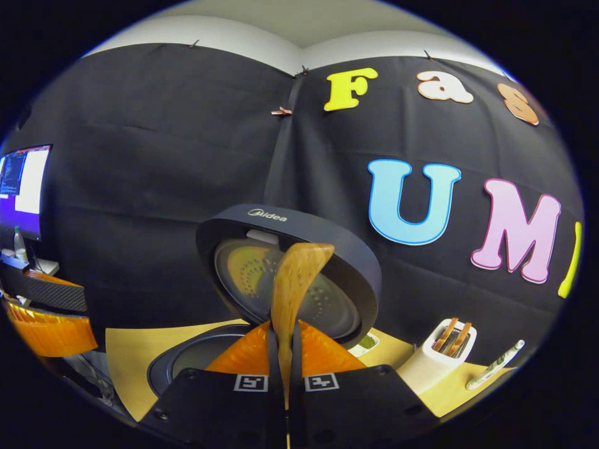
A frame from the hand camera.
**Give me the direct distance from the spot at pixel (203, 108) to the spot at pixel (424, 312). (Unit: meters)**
They're about 1.341 meters apart.

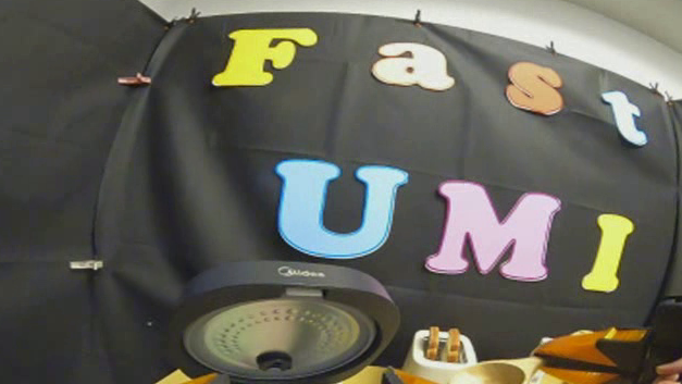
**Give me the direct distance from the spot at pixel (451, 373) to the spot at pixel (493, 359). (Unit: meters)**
They're about 0.400 meters apart.

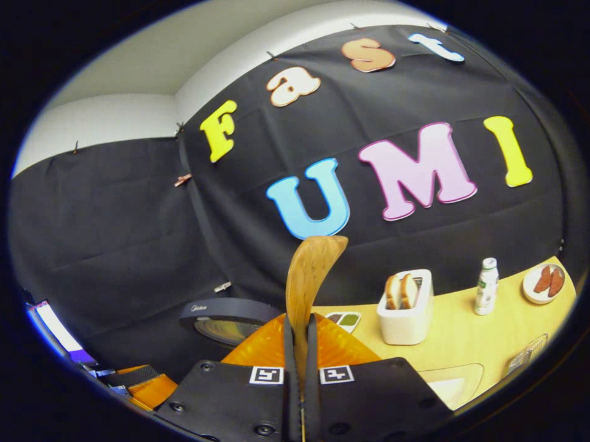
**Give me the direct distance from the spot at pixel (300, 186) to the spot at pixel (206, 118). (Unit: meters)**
They're about 0.771 meters apart.

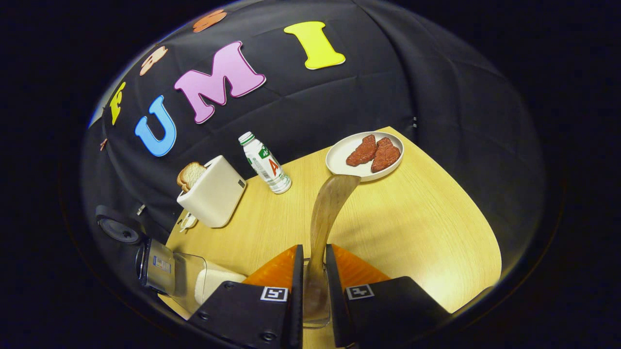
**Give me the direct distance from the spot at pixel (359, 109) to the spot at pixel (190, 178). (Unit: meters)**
They're about 0.689 meters apart.

